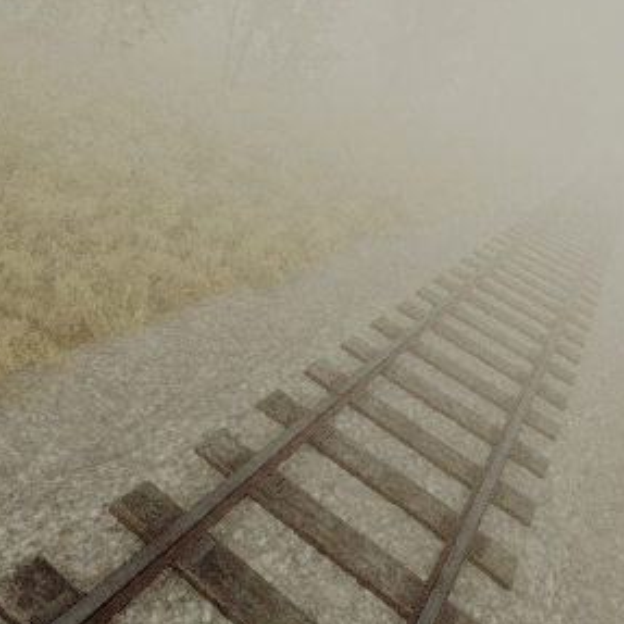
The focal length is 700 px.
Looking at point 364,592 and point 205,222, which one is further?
point 205,222

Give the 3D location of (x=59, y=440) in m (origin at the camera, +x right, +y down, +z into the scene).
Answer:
(-1.91, 0.94, 5.32)

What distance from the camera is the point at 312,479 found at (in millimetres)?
5991

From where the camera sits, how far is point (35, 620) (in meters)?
3.87

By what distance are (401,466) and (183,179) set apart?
705 centimetres

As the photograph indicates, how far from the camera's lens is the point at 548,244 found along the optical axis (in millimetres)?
18217

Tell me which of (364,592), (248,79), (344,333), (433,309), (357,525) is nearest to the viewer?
(364,592)

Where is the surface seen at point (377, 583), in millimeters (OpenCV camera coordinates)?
(437, 1862, 5233)

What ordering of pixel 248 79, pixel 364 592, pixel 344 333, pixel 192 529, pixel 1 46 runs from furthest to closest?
pixel 248 79 → pixel 1 46 → pixel 344 333 → pixel 364 592 → pixel 192 529

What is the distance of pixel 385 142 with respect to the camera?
78.1 feet

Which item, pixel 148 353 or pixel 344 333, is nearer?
pixel 148 353

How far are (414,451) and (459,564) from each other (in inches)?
62.7

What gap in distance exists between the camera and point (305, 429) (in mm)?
6172

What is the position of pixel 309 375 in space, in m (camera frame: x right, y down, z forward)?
(-0.04, 0.61, 7.35)

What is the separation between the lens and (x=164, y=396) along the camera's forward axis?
631cm

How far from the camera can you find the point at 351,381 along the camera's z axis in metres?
7.17

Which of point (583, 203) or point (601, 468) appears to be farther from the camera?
point (583, 203)

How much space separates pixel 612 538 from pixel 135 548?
5.08 meters

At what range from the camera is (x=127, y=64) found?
18.7 m

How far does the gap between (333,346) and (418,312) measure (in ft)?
7.48
